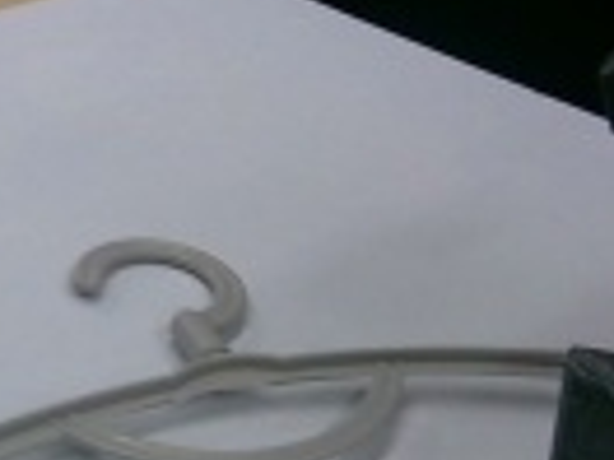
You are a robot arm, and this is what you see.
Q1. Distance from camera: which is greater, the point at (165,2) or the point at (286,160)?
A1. The point at (165,2).

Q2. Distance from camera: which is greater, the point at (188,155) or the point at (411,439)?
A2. The point at (188,155).

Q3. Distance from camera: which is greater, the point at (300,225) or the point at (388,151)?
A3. The point at (388,151).

